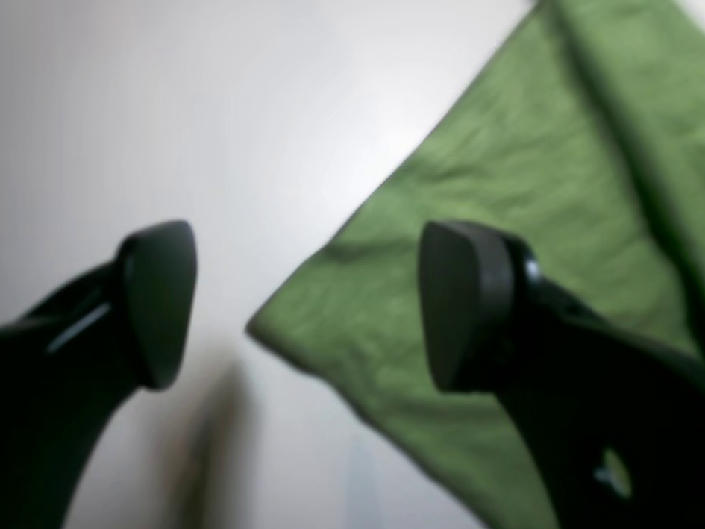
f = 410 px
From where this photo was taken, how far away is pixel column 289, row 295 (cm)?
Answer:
Close to 20.4 centimetres.
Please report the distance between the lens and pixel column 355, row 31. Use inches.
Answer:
9.8 inches, roughly.
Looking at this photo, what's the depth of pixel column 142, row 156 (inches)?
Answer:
It's roughly 7.8 inches from the lens.
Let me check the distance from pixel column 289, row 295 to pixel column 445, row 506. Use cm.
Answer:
About 13.1 centimetres.
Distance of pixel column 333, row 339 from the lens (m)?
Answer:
0.207 metres, roughly.
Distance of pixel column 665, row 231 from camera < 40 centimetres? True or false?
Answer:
true
